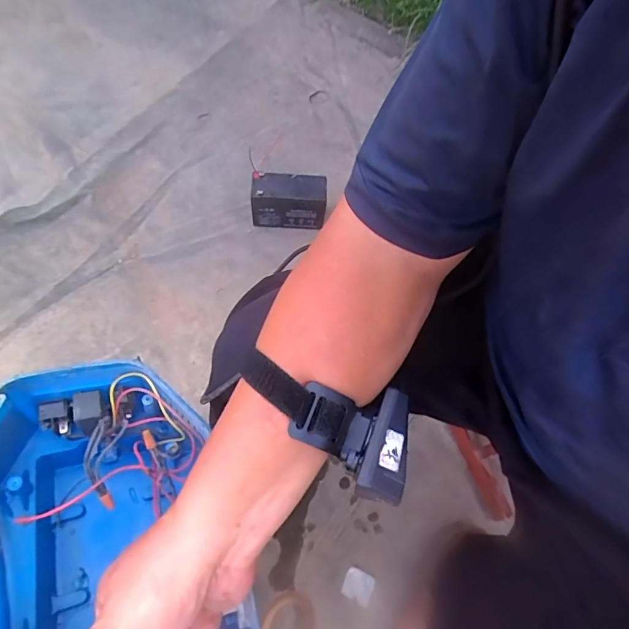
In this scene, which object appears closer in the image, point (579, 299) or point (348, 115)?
point (579, 299)

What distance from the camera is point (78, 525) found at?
391mm

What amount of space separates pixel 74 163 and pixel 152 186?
185 mm

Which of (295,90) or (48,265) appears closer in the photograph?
(48,265)

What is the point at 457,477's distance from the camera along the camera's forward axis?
2.459 ft

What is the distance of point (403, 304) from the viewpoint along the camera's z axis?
28.3cm

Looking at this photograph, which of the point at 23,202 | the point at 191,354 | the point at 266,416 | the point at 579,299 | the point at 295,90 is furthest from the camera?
the point at 295,90

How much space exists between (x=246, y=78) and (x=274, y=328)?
3.215 feet

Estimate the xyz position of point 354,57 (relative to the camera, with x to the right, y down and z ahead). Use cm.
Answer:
(10.0, -64.3, 108.8)

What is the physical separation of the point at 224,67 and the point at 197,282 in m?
0.58

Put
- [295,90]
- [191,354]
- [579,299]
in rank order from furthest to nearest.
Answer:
[295,90] → [191,354] → [579,299]

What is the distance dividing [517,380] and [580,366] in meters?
0.07

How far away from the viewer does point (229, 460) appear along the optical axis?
0.852ft

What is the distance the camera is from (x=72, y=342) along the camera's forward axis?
803 mm

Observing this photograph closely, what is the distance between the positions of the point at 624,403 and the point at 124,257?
0.86m

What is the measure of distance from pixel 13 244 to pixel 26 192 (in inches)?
5.70

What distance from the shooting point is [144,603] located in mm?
232

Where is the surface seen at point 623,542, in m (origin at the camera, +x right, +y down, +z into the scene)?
(0.224, 0.165, 0.316)

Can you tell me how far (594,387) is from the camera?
241mm

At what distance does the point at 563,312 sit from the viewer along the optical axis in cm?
23.3

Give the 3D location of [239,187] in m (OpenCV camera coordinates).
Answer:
(-0.163, -0.276, 0.944)

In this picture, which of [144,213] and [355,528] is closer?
[355,528]

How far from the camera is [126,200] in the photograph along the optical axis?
936 millimetres
